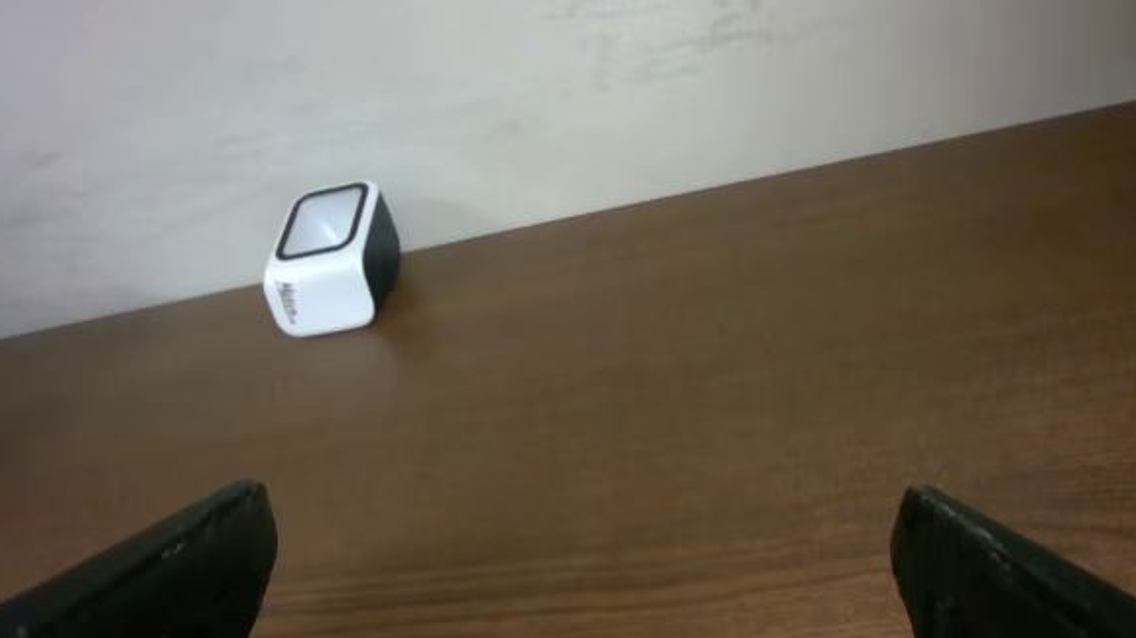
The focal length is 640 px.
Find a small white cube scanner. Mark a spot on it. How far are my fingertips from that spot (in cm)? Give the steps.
Where the fingertips would meet: pixel (579, 515), depth ≈ 9.5 cm
Small white cube scanner: pixel (331, 272), depth ≈ 51.0 cm
Ahead = object depth - fingertip depth = 51.0 - 9.5 = 41.5 cm
Right of the fingertips ≈ -19.9 cm
Down from the fingertips ≈ -4.2 cm
Total distance = √(ahead² + right² + down²) = √(41.5² + (-19.9)² + (-4.2)²) = 46.2 cm
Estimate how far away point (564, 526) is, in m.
0.308
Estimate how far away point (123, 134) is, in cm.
59.9
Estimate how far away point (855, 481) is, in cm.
29.0
